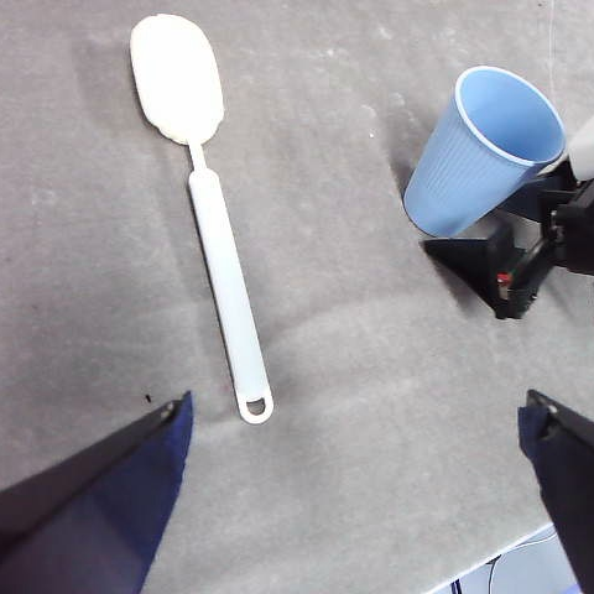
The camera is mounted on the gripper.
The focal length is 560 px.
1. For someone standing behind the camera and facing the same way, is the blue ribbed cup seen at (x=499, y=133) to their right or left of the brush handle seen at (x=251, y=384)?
right
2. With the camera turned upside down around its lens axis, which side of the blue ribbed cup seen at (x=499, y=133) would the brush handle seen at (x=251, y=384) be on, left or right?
right
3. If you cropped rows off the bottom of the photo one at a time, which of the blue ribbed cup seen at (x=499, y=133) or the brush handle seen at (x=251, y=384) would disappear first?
the brush handle
